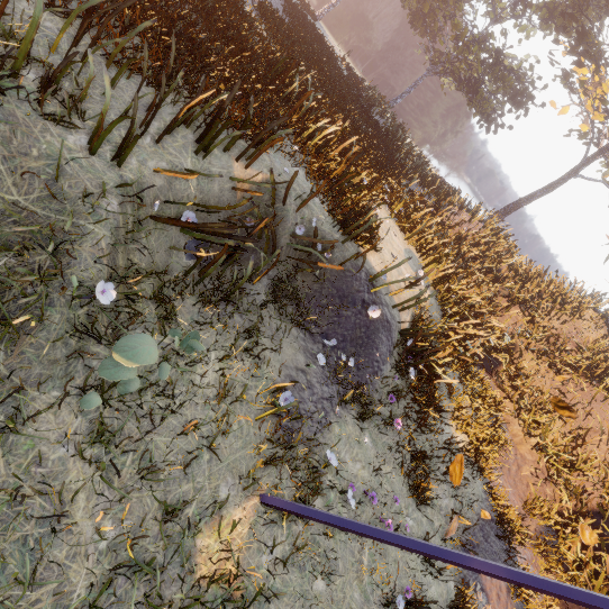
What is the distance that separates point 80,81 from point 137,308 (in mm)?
2879

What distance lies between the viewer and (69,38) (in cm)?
470

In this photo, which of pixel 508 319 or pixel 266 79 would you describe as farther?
pixel 508 319

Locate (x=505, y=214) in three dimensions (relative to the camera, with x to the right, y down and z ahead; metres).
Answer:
(19.84, -8.97, 34.01)

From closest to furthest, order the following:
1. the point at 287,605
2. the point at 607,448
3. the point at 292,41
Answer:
the point at 287,605 < the point at 607,448 < the point at 292,41

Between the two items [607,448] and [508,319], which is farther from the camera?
[508,319]

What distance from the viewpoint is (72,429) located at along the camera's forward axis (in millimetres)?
3600

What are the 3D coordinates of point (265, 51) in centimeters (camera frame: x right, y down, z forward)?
(-108, -722, 995)

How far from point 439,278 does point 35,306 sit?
1123 centimetres

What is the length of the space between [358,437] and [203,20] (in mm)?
9672

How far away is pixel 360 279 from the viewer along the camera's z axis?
7792mm

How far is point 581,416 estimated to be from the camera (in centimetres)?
1297

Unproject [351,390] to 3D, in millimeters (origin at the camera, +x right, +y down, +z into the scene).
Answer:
(884, 1575, 6707)

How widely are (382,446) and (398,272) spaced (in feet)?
15.5

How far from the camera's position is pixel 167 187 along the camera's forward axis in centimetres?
501

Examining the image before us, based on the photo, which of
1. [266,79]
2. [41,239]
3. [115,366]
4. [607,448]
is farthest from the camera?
[607,448]

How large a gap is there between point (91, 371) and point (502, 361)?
1471 centimetres

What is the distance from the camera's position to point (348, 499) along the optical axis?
16.7ft

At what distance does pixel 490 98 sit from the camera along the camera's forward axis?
2906 centimetres

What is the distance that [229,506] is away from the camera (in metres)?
4.31

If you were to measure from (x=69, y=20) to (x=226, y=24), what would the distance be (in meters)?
6.77

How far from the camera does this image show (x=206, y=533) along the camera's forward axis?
399 centimetres

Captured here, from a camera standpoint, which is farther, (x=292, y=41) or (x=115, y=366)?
(x=292, y=41)
